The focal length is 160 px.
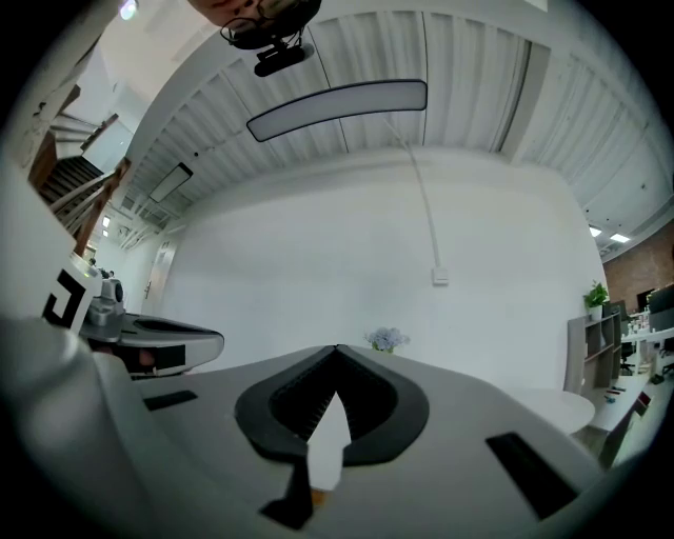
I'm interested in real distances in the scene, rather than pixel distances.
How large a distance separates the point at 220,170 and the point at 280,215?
1337mm

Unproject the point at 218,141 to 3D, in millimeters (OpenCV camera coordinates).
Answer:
(-1286, -1348, 1217)

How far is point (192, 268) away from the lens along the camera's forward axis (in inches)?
56.26

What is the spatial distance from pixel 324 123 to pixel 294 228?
101.9cm

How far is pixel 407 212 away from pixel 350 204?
0.41m

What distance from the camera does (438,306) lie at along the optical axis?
0.74 meters

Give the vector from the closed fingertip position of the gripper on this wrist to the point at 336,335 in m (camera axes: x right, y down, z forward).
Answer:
(0.002, 0.327, 0.724)

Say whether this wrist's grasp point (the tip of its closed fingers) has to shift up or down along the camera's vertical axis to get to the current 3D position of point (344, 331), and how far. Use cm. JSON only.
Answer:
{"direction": "down", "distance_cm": 30.1}

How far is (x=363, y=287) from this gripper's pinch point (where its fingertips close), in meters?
0.80

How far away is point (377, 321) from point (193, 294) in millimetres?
1741

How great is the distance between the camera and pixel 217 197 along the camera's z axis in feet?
6.08

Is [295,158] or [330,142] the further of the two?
[295,158]

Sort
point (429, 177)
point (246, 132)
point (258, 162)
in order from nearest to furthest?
point (429, 177)
point (246, 132)
point (258, 162)

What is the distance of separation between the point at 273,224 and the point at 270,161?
0.92m

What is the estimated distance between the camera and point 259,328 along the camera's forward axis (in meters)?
0.96

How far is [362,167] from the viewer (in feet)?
4.16

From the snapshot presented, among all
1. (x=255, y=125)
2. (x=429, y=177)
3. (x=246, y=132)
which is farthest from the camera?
(x=246, y=132)

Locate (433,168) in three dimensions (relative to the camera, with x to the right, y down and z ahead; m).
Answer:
(0.793, -0.803, 1.083)

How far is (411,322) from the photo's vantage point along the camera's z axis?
75.6cm

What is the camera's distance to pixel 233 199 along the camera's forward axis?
1665 millimetres

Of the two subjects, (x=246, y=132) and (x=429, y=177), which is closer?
(x=429, y=177)

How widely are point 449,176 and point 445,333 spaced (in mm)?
1158

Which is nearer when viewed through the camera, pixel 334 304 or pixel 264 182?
pixel 334 304

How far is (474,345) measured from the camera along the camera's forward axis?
61.8cm

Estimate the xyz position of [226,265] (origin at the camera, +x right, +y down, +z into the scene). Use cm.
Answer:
(-98.9, -0.1, 126.3)

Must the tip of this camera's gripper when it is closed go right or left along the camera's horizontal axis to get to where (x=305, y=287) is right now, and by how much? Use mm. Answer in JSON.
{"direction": "left", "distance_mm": 191}

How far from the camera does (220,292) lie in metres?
1.18
